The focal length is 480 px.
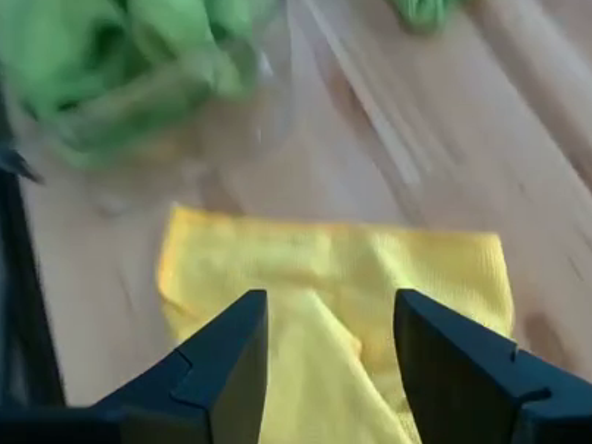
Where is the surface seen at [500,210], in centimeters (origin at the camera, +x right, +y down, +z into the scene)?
(11.5, -0.7, 26.8)

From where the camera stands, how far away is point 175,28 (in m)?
0.245

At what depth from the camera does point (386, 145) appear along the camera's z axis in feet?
0.957

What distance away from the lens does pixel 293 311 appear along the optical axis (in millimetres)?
240

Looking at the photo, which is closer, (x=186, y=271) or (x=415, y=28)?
(x=186, y=271)

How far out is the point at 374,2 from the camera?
1.085 feet

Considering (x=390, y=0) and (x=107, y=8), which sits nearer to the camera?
(x=107, y=8)

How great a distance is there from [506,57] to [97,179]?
0.275 metres

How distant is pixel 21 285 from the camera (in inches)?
11.67

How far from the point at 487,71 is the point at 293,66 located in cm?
12.4

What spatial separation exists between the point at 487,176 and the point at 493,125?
3.4 cm

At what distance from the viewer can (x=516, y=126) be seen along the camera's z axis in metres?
0.284

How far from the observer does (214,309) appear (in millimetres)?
269

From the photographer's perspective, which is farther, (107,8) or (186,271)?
(186,271)

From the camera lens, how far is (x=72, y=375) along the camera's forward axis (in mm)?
271

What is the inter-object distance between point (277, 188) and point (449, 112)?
116 mm

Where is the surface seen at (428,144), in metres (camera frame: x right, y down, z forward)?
(0.080, -0.047, 0.288)

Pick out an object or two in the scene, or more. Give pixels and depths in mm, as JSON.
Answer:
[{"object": "near-centre yellow towel", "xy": [327, 293], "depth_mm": 259}]
